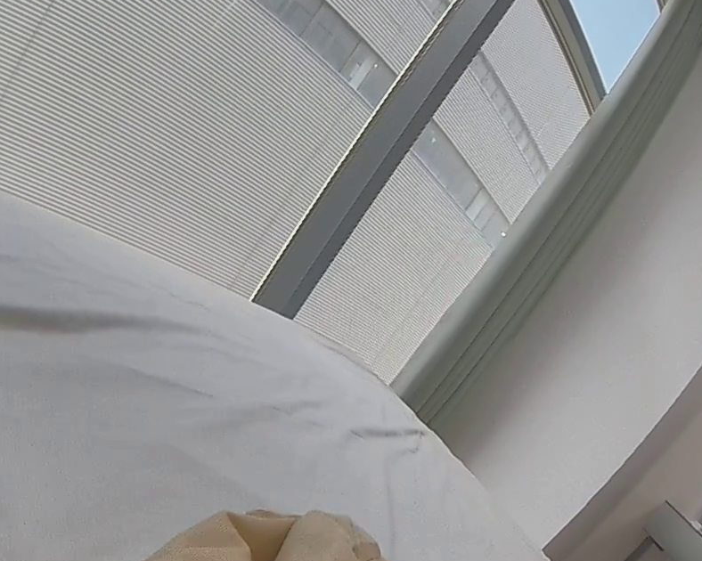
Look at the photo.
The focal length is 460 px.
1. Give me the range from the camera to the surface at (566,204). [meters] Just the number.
2.037
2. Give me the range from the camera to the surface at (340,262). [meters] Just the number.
1.633
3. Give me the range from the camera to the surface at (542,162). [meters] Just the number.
2.073
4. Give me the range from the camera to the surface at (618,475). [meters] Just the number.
1.802
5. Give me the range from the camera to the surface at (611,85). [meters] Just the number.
2.199
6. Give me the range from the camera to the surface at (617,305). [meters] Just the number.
2.027
